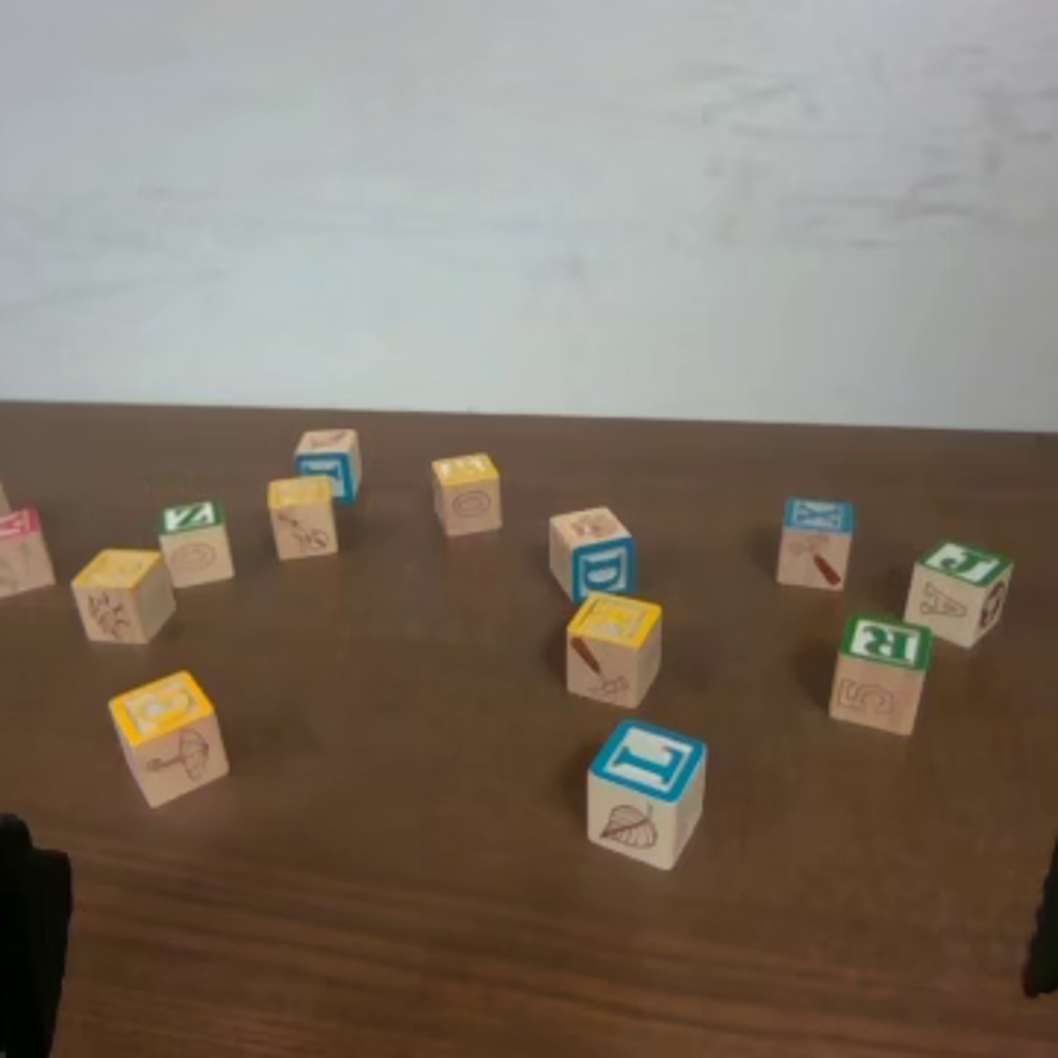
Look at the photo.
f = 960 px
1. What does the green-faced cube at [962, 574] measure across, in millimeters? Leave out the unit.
42
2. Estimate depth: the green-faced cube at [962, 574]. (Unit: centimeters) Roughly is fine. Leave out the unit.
41
